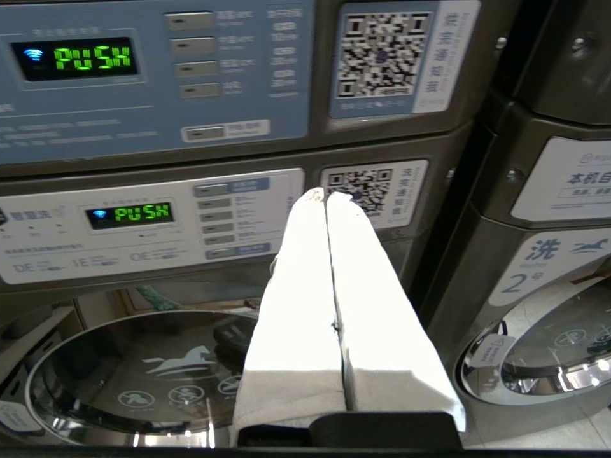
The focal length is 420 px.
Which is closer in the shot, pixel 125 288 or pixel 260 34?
pixel 260 34

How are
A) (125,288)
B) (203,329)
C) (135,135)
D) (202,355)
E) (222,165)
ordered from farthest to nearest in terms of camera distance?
(202,355)
(203,329)
(125,288)
(222,165)
(135,135)

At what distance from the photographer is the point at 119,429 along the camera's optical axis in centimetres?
69.3

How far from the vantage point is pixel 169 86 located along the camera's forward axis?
27.8 cm

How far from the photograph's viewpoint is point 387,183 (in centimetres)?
40.3

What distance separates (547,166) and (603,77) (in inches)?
3.77

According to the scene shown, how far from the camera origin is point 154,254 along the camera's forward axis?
39.0cm

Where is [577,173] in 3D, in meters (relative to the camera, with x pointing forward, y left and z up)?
(0.437, -0.277, 0.056)

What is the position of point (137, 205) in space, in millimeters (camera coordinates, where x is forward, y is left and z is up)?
(346, 142, 20)

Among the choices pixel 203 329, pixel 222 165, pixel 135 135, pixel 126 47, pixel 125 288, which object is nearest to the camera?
pixel 126 47

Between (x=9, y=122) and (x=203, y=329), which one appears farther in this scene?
(x=203, y=329)

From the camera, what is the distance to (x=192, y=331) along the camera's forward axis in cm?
54.1

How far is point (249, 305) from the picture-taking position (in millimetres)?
501

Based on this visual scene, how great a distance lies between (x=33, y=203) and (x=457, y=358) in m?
0.67

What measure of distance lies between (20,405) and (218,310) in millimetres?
340

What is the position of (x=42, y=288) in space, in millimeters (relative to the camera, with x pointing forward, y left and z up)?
(397, 258, -58)

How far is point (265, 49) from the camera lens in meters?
0.28

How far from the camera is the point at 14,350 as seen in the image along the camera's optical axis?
1.570 ft

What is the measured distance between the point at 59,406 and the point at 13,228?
1.329ft

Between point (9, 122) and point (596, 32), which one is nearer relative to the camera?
point (9, 122)

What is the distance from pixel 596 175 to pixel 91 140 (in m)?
0.48

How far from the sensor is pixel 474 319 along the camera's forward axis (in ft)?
2.07

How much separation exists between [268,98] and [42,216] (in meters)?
0.21
